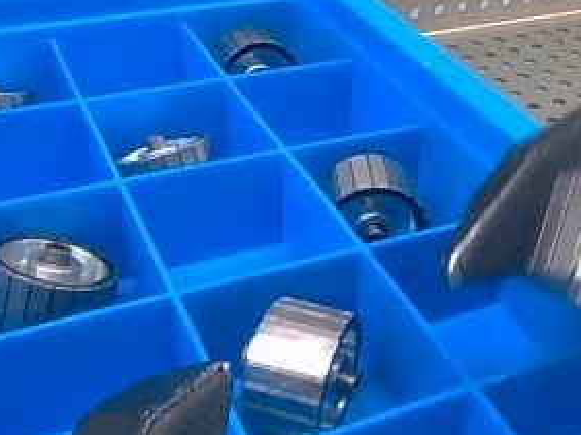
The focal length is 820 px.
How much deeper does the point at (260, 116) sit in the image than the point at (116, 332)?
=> 3.1 inches
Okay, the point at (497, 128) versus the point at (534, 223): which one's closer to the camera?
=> The point at (534, 223)
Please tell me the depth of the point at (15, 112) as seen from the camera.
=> 11.0 inches
